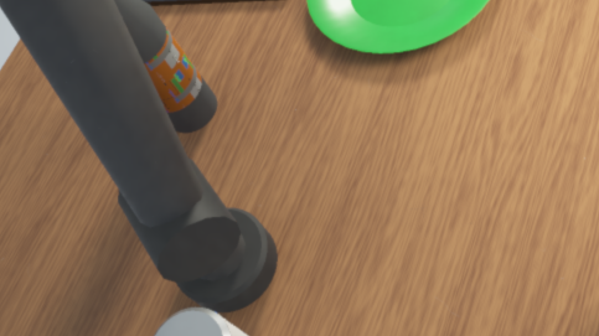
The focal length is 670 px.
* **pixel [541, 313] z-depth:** 52.5 cm
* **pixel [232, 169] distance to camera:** 69.3 cm
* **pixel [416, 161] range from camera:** 63.0 cm
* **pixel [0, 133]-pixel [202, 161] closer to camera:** pixel [202, 161]
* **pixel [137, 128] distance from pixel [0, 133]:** 48.0 cm
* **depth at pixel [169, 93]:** 67.9 cm
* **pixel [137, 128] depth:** 42.7 cm
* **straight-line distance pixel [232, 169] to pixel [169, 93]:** 9.7 cm
